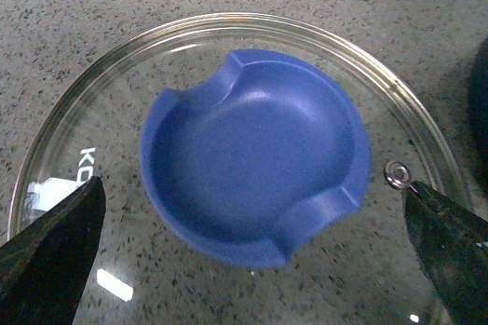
<question>If the end effector should aim straight at the lid at column 354, row 278, what in-plane move is needed, in metres? Digits only. Use signs: + is left and down.</question>
<answer>-0.040, 0.046</answer>
<question>From the tips of the fingers, how far forward along the approach axis is the lid at column 354, row 278, in metres? Digits only.</question>
<answer>0.006</answer>
